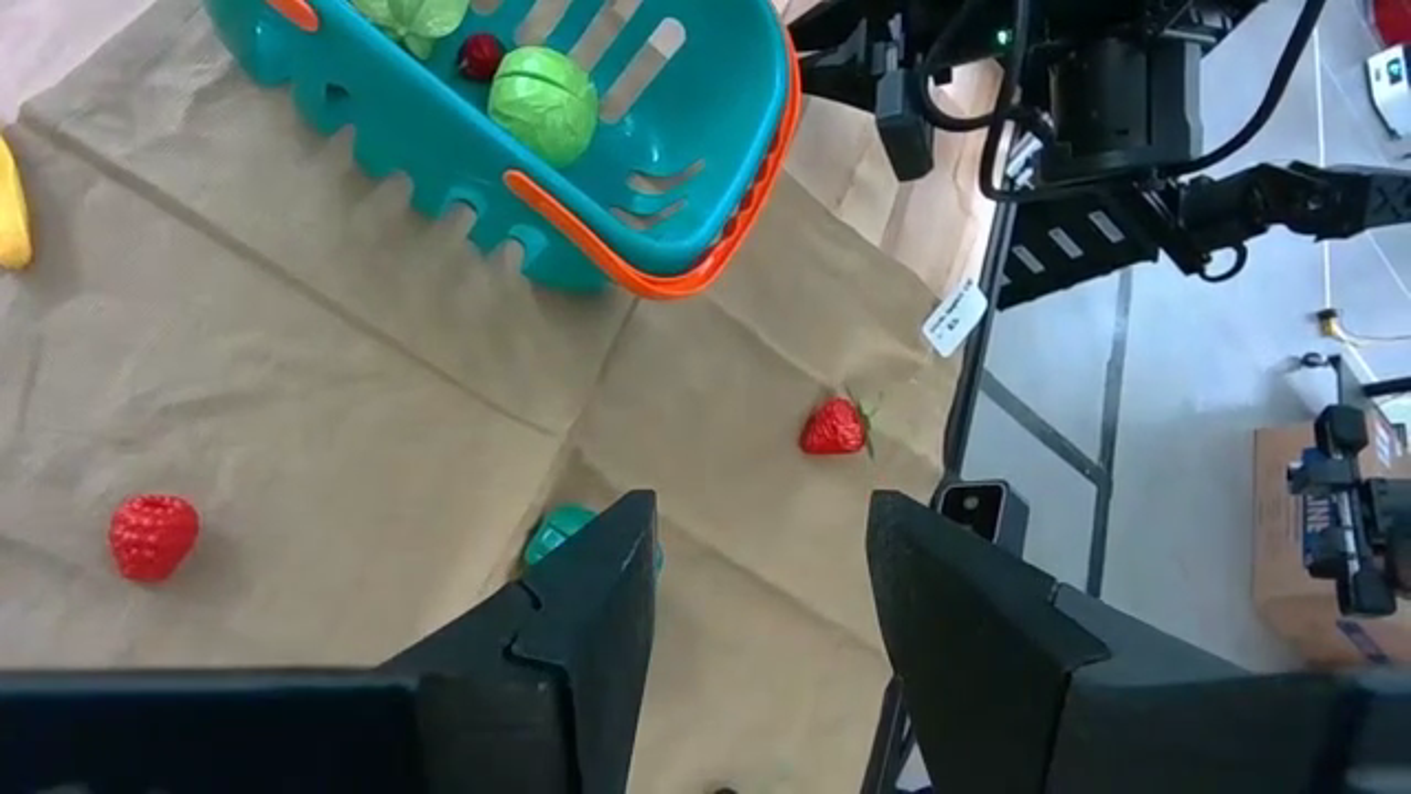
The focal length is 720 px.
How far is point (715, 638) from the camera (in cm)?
34.2
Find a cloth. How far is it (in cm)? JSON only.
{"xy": [276, 360], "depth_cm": 26.6}
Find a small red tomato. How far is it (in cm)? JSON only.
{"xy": [481, 51], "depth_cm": 32.8}
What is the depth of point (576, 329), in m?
0.338
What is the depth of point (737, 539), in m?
0.361
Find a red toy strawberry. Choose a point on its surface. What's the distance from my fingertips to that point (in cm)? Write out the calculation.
Where the fingertips would meet: at (776, 528), depth: about 11.0 cm
Red toy strawberry: at (155, 528), depth: about 22.3 cm
Forward = object depth - fingertip depth = 22.3 - 11.0 = 11.3 cm
Right of the fingertips: about -18.5 cm
Down from the fingertips: about 2.0 cm
Straight-line distance = sqrt(forward^2 + right^2 + down^2) = sqrt(11.3^2 + (-18.5)^2 + 2.0^2) = 21.8 cm
